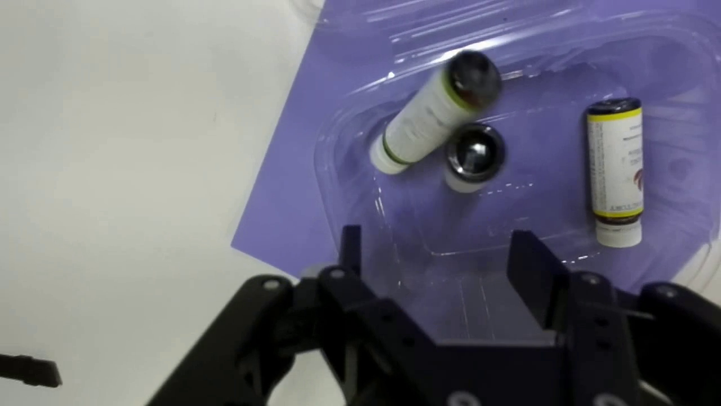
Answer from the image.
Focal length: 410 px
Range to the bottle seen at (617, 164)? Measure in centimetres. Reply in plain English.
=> Looking through the camera, the bottle seen at (617, 164) is about 21.2 cm away.
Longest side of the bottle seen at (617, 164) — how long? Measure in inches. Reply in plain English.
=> The true length of the bottle seen at (617, 164), not its pixel size, is 3.2 in.
